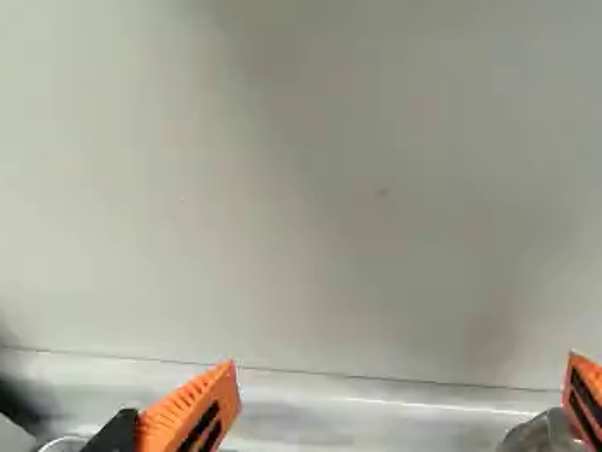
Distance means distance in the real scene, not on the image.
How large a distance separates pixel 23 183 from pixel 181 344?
17.8 cm

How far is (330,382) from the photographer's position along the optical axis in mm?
383

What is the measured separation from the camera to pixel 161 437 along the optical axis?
0.440ft

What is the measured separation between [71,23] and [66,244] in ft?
0.582

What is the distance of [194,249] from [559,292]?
266mm

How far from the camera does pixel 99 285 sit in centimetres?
39.2

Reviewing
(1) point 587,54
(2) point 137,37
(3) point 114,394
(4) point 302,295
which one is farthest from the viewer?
(3) point 114,394

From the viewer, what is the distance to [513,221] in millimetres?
234

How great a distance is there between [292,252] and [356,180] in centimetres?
8.0

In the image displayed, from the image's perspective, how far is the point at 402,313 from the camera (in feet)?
1.016

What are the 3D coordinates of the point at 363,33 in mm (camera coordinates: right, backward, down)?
(30, -203, -89)

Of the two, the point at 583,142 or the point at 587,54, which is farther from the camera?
the point at 583,142

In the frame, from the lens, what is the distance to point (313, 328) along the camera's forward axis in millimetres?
350

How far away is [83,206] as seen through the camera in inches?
13.11

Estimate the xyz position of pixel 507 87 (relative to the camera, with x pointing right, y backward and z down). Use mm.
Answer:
(100, -193, -68)

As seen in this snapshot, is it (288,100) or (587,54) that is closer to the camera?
(587,54)

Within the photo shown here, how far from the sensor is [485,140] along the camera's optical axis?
211mm

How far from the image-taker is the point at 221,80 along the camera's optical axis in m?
0.241

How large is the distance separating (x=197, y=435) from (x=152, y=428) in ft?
0.061

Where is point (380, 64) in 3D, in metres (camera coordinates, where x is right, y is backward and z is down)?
(0.040, -0.209, -0.078)

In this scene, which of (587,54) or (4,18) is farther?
(4,18)

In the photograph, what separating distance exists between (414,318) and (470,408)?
11.0 centimetres

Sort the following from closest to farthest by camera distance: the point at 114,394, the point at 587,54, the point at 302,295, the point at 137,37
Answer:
the point at 587,54 → the point at 137,37 → the point at 302,295 → the point at 114,394
